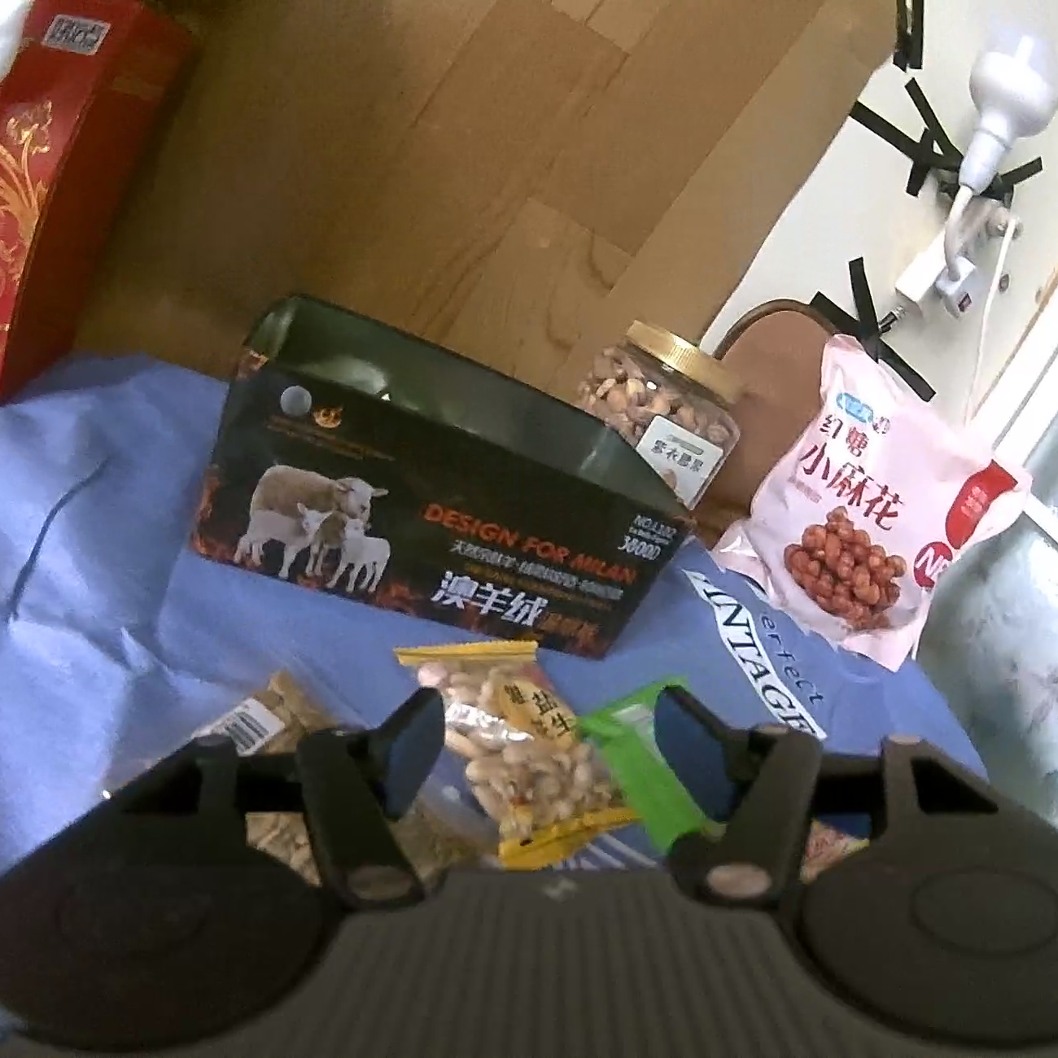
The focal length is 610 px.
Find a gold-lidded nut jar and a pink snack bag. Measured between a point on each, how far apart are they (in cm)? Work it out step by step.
Gold-lidded nut jar: pixel (654, 387), depth: about 36.1 cm
Pink snack bag: pixel (853, 531), depth: about 46.1 cm
Gap in the image plane: about 20.3 cm
Depth gap = 46.1 - 36.1 = 10.0 cm
Distance = sqrt(gap in the image plane^2 + depth gap^2) = sqrt(20.3^2 + 10.0^2) = 22.6 cm
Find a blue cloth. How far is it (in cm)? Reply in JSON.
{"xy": [66, 640], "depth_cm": 13.5}
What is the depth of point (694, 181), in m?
0.355
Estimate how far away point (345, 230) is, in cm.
31.9
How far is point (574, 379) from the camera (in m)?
0.441
